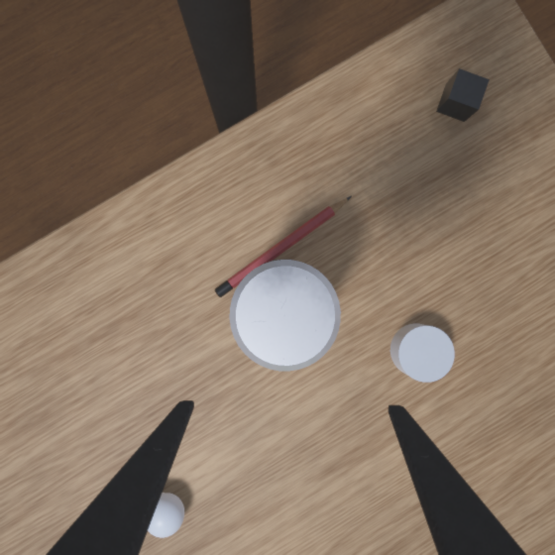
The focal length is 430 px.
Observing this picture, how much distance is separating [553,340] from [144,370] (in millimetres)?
356

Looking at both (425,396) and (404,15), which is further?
(404,15)

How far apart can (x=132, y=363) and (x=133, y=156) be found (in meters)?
0.990

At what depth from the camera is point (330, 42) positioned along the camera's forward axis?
4.081ft

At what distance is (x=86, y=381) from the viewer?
1.212 feet

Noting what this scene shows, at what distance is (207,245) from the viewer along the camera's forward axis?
37.5cm

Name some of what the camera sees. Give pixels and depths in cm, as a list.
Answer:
- can (284, 315): 25.2 cm
- cube (462, 95): 35.5 cm
- bulb (166, 515): 33.8 cm
- pencil (280, 247): 36.7 cm
- cap (422, 352): 35.0 cm

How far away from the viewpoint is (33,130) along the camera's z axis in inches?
48.03

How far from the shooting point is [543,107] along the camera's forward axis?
1.260ft

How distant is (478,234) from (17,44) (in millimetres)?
1391

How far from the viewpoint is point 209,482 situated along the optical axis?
369 mm

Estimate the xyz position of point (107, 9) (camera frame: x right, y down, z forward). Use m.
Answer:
(-0.484, -0.764, 1.234)

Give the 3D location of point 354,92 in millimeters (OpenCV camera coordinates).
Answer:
(68, -163, 381)

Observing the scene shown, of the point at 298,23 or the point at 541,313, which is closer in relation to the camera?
the point at 541,313

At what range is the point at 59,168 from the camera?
1218 mm

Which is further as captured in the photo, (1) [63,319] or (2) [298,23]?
(2) [298,23]

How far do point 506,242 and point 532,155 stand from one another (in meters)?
0.081

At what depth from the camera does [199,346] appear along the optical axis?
0.372 metres
